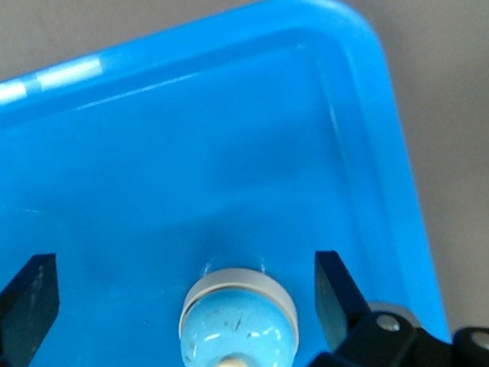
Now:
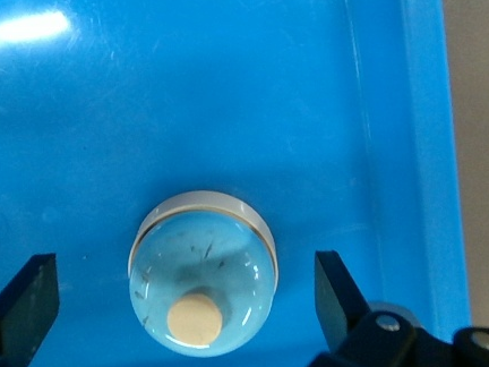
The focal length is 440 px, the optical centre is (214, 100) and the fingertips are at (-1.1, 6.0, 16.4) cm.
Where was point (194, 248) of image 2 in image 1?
[227, 323]
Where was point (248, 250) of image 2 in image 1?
[269, 320]
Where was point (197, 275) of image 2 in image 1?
[231, 344]
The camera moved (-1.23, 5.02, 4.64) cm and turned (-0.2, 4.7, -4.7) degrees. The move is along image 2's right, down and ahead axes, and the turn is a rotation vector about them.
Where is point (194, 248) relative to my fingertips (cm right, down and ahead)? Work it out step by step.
Match in image 1: (227, 323)
Lens distortion: small
Corrected for the turn = (227, 323) rotated by (0.2, -4.7, 4.7) degrees = (173, 320)
Shift in y = 320 - 248 = 72 px
Pixels from centre = 320 - 100 = 220 px
Depth = (focal length * move down - pixels from centre * move ahead) / shift = (440 * 5.02 - 220 * 4.64) / 72 = (2208.8 - 1020.8) / 72 = 1188 / 72 = 16.5 cm
Right of the camera = (x - centre x) * depth / focal length = (194 - 214) * 16.5 / 440 = -0.8 cm
Down from the camera = (y - centre y) * depth / focal length = (248 - 100) * 16.5 / 440 = 5.5 cm
From the fingertips = (right, down, depth) - fingertips = (-0.8, 5.5, 16.5) - (-1.1, 6.0, 16.4) = (0.3, -0.5, 0.1) cm
Between the fingers? yes
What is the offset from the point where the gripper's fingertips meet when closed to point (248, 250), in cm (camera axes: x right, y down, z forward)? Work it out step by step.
Match in image 1: (269, 320)
Lens distortion: small
Corrected for the turn = (269, 320) rotated by (0.2, -4.7, 4.7) degrees = (215, 319)
Shift in y = 319 - 250 = 69 px
Pixels from centre = 319 - 100 = 219 px
Depth = (focal length * move down - pixels from centre * move ahead) / shift = (440 * 5.02 - 219 * 4.64) / 69 = (2208.8 - 1016.16) / 69 = 1192.64 / 69 = 17.3 cm
Right of the camera = (x - centre x) * depth / focal length = (248 - 214) * 17.3 / 440 = 1.3 cm
Down from the camera = (y - centre y) * depth / focal length = (250 - 100) * 17.3 / 440 = 5.9 cm
From the fingertips = (right, down, depth) - fingertips = (1.3, 5.9, 17.3) - (-1.1, 6.0, 16.4) = (2.4, -0.1, 0.9) cm
Between the fingers? maybe
